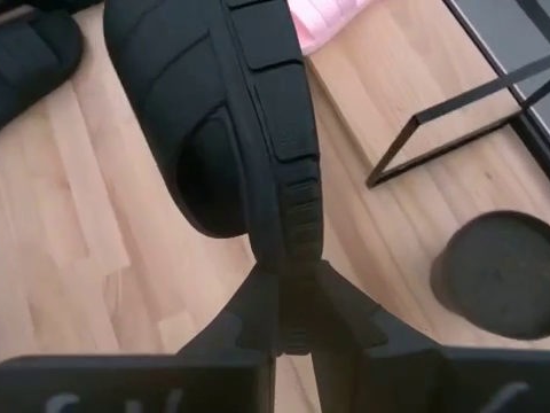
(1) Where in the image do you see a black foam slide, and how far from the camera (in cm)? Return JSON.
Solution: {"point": [220, 103], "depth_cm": 9}
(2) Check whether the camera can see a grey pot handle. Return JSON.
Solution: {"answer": false}
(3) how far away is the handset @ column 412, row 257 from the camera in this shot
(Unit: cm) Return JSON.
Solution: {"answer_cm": null}
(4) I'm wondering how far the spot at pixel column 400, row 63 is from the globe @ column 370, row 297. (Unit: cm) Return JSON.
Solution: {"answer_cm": null}
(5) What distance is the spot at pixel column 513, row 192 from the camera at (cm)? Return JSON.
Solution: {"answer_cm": 48}
